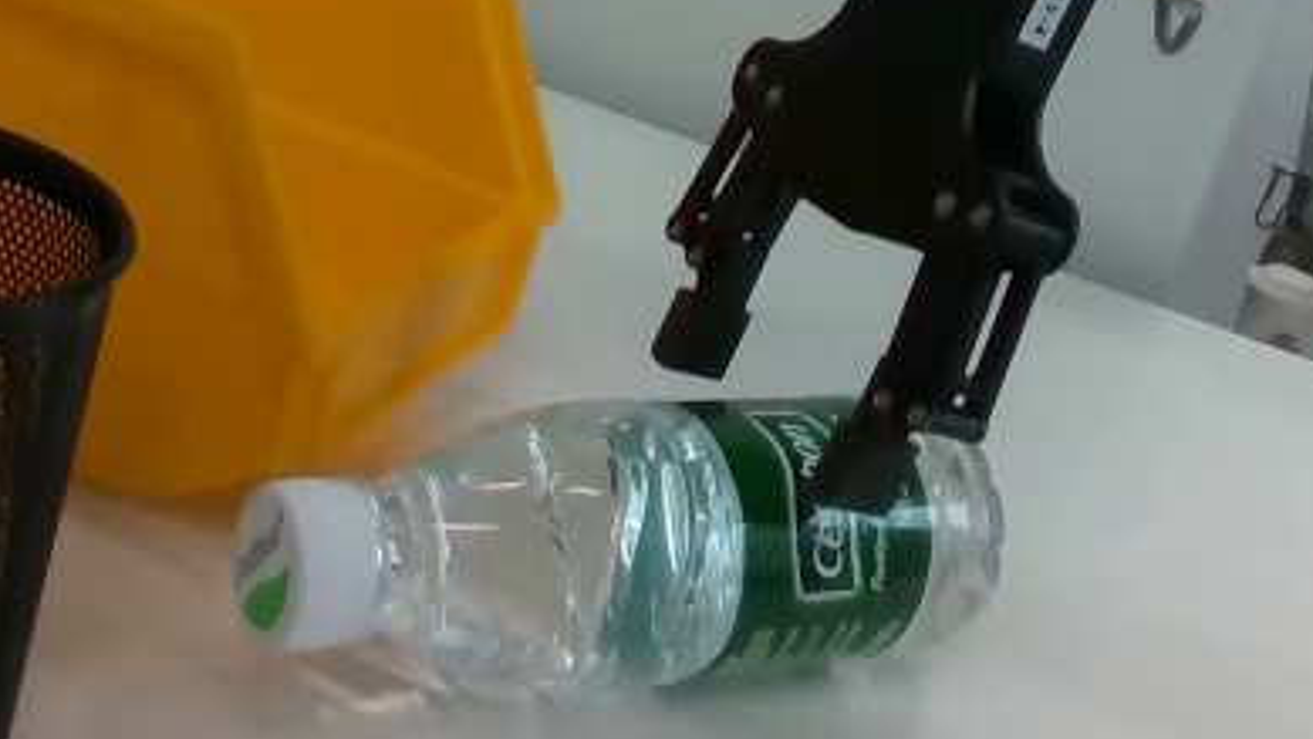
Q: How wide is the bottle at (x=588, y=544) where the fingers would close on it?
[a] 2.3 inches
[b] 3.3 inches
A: a
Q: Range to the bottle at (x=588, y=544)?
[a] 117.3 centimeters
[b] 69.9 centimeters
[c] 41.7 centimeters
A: c
